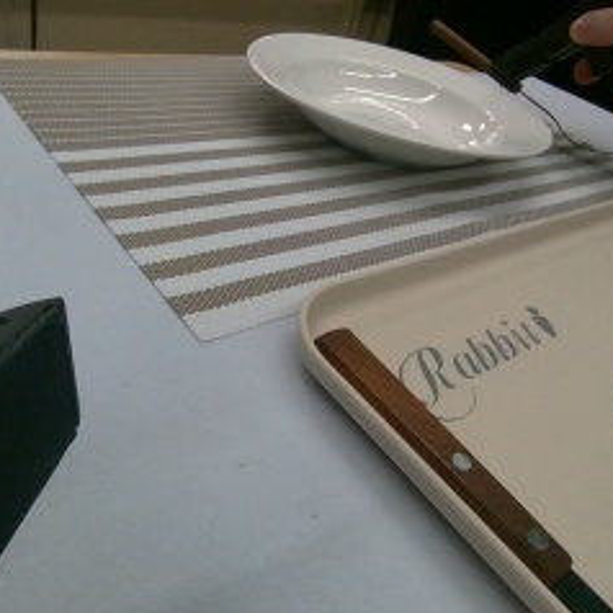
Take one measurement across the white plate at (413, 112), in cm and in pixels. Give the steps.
Physical size ~ 19.1 cm
Edges: (254, 66), (544, 149)
Apparent size = sqrt((544 - 254)**2 + (149 - 66)**2) = 302 px
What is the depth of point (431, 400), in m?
0.197
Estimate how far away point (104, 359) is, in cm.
18.3
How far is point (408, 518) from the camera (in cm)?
15.9
